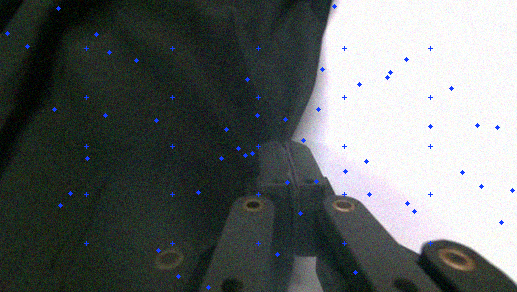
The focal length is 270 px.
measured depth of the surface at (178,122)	14 centimeters.
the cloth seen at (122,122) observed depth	14 centimeters.
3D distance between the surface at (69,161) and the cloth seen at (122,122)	3 centimeters.
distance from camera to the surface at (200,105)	14 centimeters.
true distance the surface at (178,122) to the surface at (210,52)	4 centimeters.
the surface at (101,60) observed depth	15 centimeters.
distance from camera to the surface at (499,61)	14 centimeters.
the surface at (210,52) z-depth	14 centimeters.
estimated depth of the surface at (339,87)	14 centimeters.
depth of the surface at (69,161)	13 centimeters.
